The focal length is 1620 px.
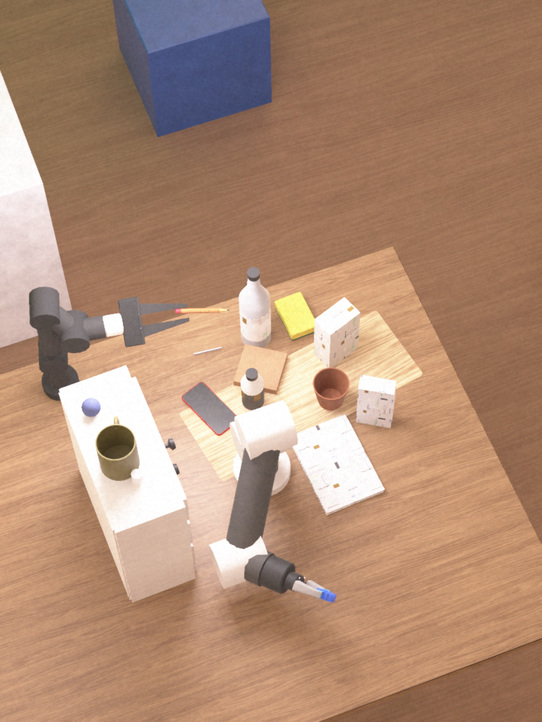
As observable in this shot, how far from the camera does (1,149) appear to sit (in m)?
4.54

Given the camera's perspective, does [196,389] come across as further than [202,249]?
No

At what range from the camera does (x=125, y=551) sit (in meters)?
3.49

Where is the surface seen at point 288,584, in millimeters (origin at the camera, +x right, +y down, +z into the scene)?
(40, 498, 3597)

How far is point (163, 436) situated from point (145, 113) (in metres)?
1.91

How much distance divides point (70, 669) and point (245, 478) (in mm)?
594

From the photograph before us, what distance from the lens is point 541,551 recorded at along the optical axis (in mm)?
3797

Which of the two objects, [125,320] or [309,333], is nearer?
[125,320]

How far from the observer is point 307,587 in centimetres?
356.1

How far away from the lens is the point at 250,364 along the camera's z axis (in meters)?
4.03

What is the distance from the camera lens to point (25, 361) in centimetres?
508.2

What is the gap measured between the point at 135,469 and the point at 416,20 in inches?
111.53

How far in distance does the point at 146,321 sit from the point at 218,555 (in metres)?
1.65

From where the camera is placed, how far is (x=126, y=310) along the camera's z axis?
3754mm

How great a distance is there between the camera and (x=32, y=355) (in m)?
5.09

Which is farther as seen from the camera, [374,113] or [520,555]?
[374,113]

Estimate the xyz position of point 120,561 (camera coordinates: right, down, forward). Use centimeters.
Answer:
(-33.0, 44.0, 354.9)
